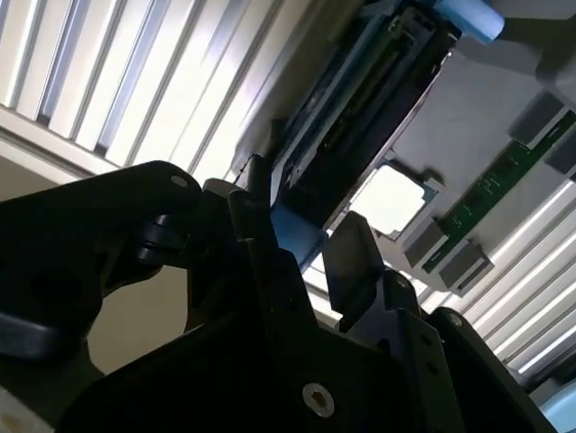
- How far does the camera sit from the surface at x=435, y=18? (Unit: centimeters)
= 10.5
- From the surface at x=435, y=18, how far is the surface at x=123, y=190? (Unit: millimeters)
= 89
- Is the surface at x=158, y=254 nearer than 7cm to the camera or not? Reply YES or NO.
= NO
